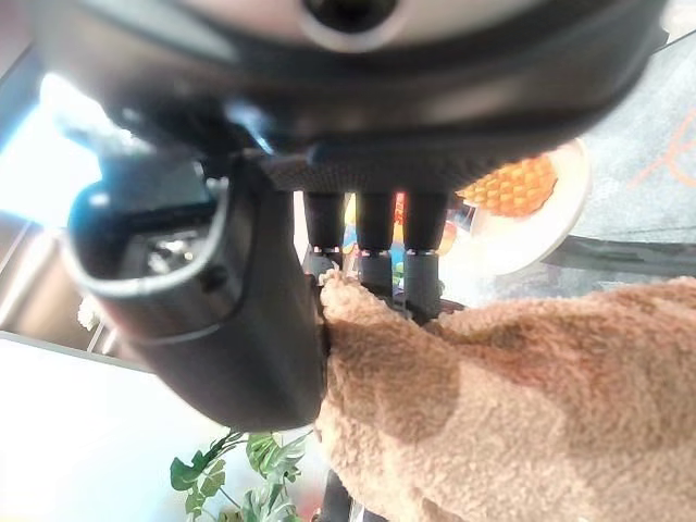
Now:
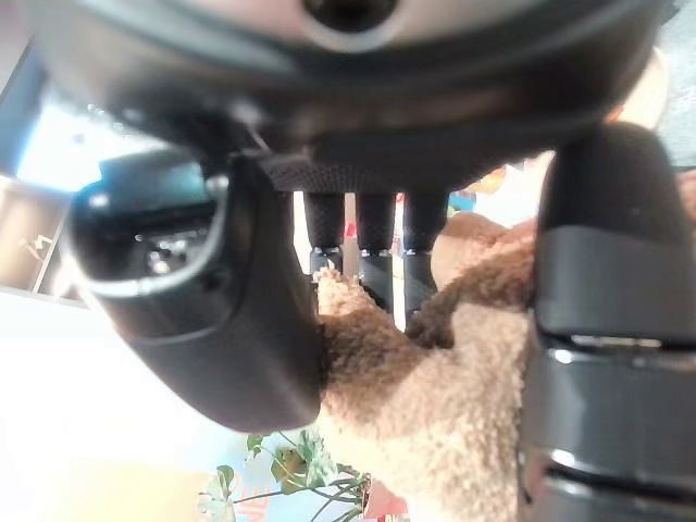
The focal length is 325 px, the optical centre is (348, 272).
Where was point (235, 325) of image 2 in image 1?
on the gripper
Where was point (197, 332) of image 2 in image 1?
on the gripper
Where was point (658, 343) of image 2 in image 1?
out of view
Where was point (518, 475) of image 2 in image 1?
out of view
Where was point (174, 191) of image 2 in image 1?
moved
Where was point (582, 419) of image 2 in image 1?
out of view
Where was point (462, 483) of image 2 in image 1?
out of view
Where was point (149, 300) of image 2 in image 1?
on the gripper
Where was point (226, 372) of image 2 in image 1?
on the gripper
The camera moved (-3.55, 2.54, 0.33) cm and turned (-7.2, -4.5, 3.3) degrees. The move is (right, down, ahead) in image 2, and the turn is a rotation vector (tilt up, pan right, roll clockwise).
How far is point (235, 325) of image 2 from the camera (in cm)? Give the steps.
Match in image 1: it moves with the camera, so can't triangulate
Depth: about 6.1 cm
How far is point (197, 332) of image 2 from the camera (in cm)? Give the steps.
Match in image 1: it moves with the camera, so can't triangulate
Depth: about 5.9 cm
